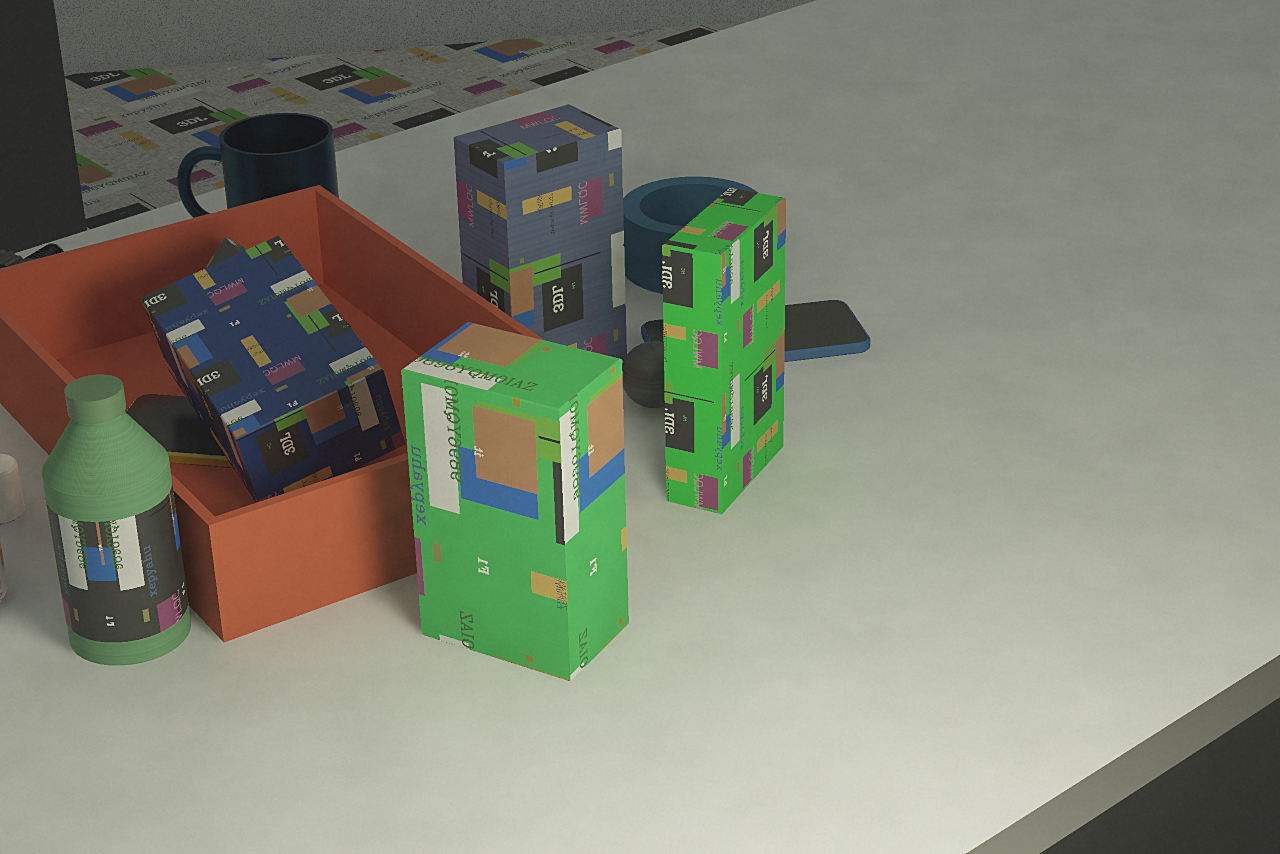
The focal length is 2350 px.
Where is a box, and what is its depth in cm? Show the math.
Position in the image: (518, 497)
Opposite edges: (510, 332), (519, 664)
Span in pixels = sqrt((519 - 510)^2 + (664 - 332)^2) = 332 px
Real span: about 17.8 cm
Depth = focal length * real span / span in pixels = 2350 * 17.8 / 332 = 126.0 cm
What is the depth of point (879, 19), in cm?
215.7
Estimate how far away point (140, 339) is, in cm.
160.4
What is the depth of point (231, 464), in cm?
142.9
